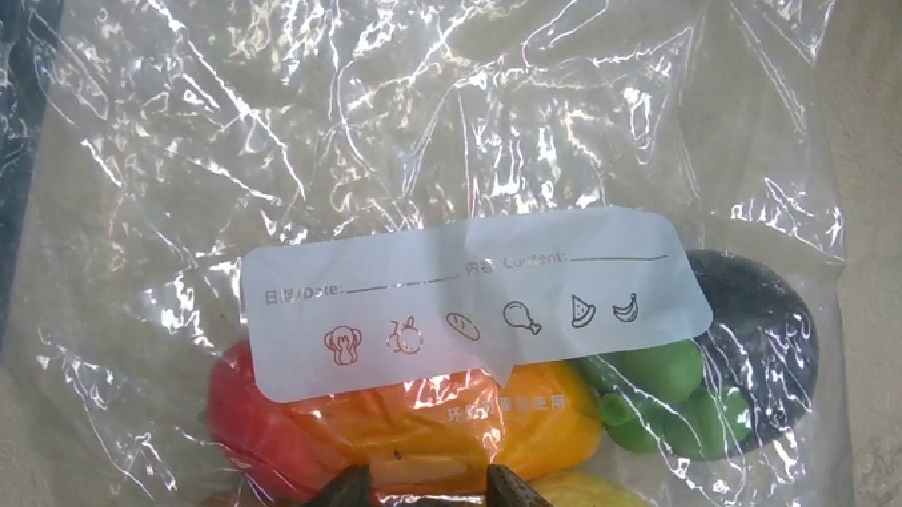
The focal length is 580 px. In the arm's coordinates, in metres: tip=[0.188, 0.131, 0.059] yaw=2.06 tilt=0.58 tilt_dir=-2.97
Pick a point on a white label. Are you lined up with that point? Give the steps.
White label: at (492, 293)
Where the gripper would land: (424, 467)
Error right in the image ≈ 0.018 m
Error up in the image ≈ 0.044 m
Image right, in the arm's axes = (cos(yaw), sin(yaw)) = (cos(2.06), sin(2.06)) = (-0.470, 0.883)
Image up, in the arm's axes = (-sin(yaw), cos(yaw)) = (-0.883, -0.470)
Move = error right × image right + error up × image up = 0.018 × (-0.470, 0.883) + 0.044 × (-0.883, -0.470) = (-0.047, -0.005) m
Goal = tip + move = (0.188, 0.131) + (-0.047, -0.005) = (0.141, 0.126) m
Length of the move = √((-0.047)² + (-0.005)²) = 0.047 m
Lined up (within 0.02 m)? 0.047 ≥ 0.02, so no
